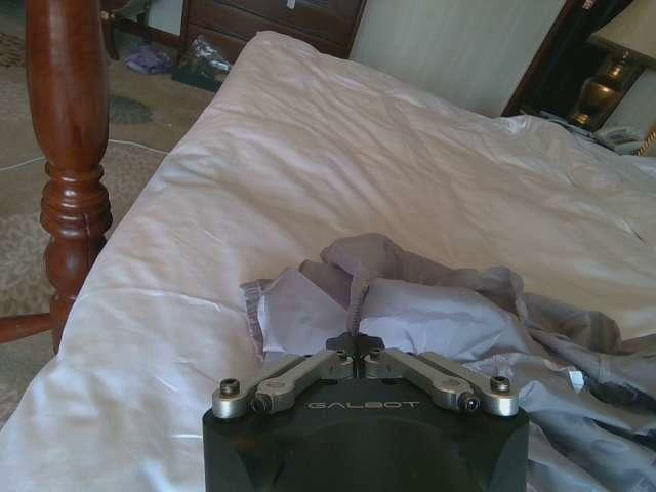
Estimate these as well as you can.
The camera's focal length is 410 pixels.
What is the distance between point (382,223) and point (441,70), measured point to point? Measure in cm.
My estimate is 334.5 centimetres.

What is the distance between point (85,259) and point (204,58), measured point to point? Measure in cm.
My estimate is 253.8 centimetres.

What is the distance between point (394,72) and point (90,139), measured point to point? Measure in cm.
My estimate is 327.5 centimetres.

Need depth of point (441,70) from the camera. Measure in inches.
136.7 inches, roughly.

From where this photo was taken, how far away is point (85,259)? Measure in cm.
It's about 69.0 centimetres away.

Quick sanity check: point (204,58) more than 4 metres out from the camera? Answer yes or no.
No.

